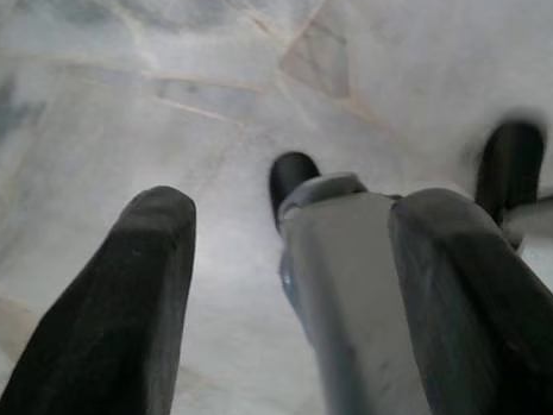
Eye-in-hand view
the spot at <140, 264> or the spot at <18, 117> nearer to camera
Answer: For the spot at <140, 264> versus the spot at <18, 117>, closer to the camera is the spot at <140, 264>.
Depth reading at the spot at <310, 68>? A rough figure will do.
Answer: The distance between the camera and the spot at <310, 68> comes out to 58 centimetres.
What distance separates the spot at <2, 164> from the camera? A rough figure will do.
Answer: The spot at <2, 164> appears at a camera distance of 60 centimetres.
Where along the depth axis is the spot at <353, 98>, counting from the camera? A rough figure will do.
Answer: Seen from the camera, the spot at <353, 98> lies at a depth of 59 centimetres.
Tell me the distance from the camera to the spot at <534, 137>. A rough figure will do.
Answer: Looking through the camera, the spot at <534, 137> is about 59 centimetres away.
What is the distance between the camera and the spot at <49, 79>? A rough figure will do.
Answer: From where the picture was taken, the spot at <49, 79> is about 58 centimetres away.
